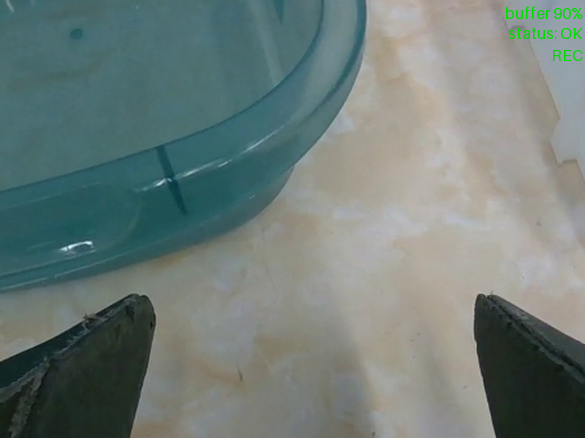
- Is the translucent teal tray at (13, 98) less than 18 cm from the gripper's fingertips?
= nope
